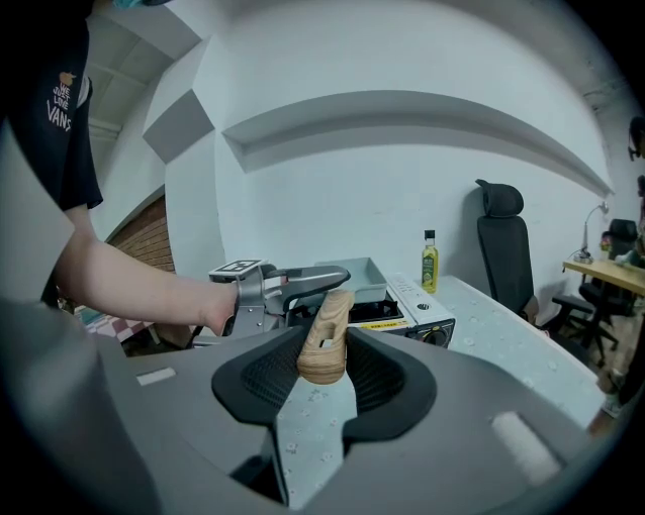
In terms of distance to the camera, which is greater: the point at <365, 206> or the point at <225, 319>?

The point at <365, 206>

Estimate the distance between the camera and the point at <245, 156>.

592 millimetres

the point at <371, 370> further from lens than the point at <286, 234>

No

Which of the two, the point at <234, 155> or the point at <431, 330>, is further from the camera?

The point at <234, 155>

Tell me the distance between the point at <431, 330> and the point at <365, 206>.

487 millimetres

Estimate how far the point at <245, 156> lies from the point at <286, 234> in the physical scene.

434 millimetres

